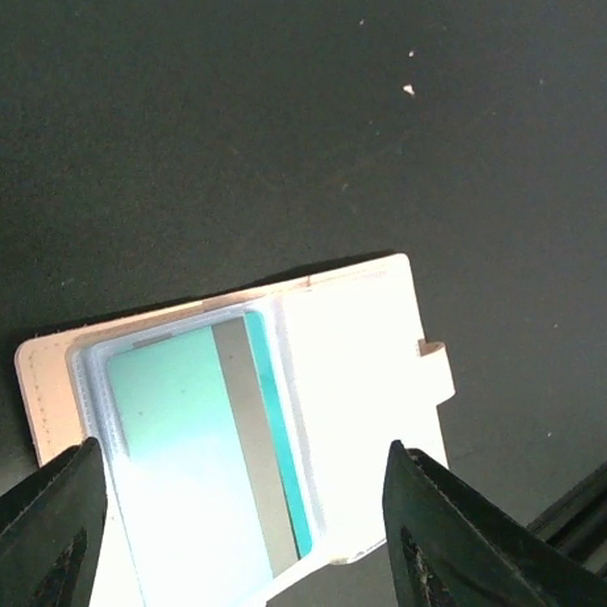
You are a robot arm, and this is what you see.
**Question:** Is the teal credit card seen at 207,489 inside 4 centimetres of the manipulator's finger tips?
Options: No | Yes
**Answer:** No

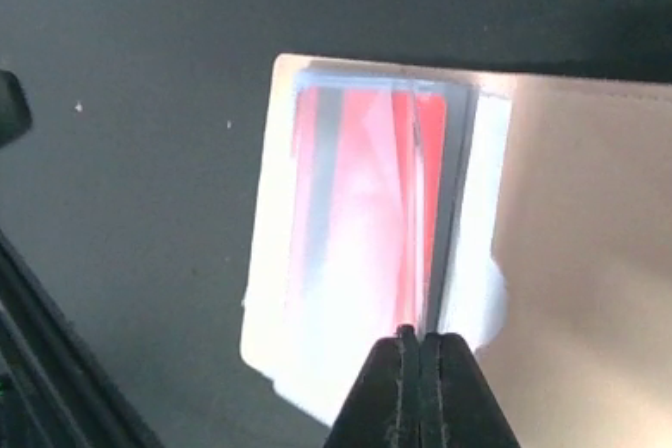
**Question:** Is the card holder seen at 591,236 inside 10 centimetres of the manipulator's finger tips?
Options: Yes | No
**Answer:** Yes

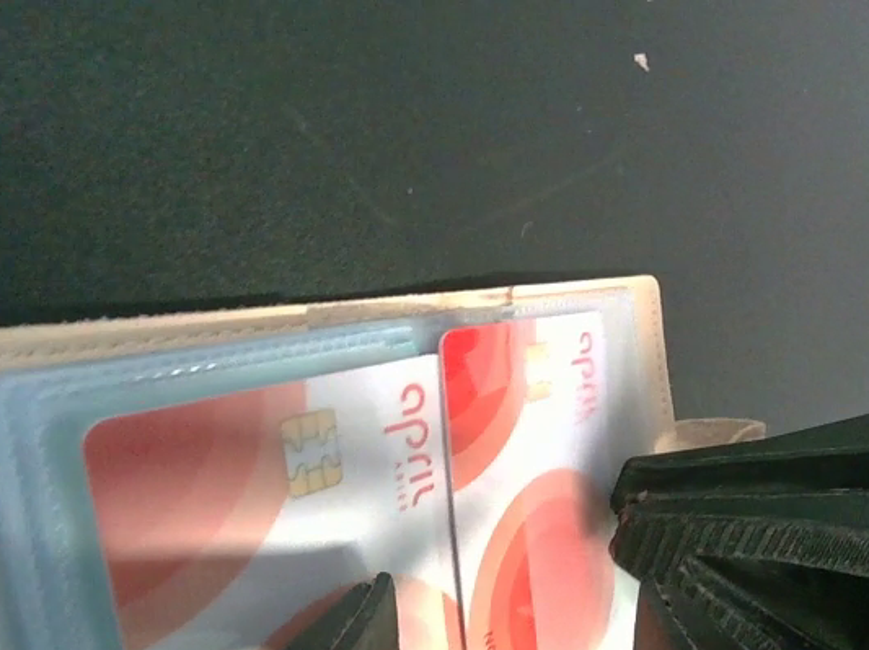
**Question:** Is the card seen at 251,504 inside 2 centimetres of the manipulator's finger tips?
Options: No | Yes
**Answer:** No

